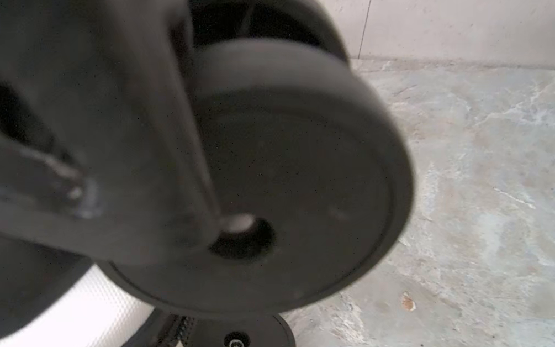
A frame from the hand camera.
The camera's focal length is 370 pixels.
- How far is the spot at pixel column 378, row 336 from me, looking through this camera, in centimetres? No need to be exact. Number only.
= 24
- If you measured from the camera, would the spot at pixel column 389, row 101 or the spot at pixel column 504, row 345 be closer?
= spot at pixel column 504, row 345
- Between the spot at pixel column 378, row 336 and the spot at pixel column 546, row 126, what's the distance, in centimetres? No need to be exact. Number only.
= 26
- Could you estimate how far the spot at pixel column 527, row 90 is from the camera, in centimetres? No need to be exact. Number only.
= 44
